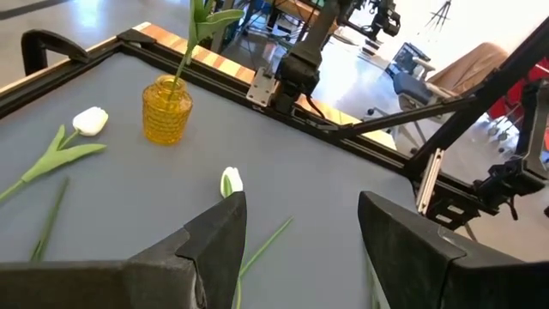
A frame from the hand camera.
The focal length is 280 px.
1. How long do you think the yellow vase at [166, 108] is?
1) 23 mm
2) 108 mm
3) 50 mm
2)
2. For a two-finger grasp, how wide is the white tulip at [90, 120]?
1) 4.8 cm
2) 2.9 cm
1)
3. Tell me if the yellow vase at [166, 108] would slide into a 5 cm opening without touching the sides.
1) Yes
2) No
2)
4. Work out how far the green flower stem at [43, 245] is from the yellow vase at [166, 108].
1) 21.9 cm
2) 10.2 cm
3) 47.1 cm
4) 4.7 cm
1)
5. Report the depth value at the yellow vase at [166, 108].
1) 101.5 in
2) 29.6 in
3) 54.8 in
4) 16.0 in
4)
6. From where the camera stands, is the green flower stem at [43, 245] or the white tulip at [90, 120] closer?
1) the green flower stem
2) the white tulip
1)
